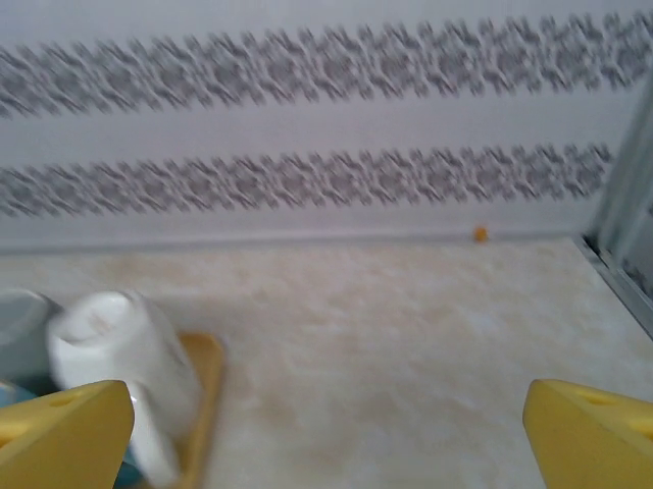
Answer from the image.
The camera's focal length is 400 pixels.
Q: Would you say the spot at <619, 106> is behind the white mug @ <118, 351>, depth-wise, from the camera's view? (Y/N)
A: Y
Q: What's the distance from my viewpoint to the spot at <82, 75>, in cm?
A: Approximately 43.3 cm
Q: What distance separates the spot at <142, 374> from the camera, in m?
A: Approximately 0.257 m
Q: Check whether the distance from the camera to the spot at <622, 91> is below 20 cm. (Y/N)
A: N
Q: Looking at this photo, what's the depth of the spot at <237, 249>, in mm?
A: Approximately 513 mm
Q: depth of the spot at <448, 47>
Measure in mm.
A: Approximately 408 mm
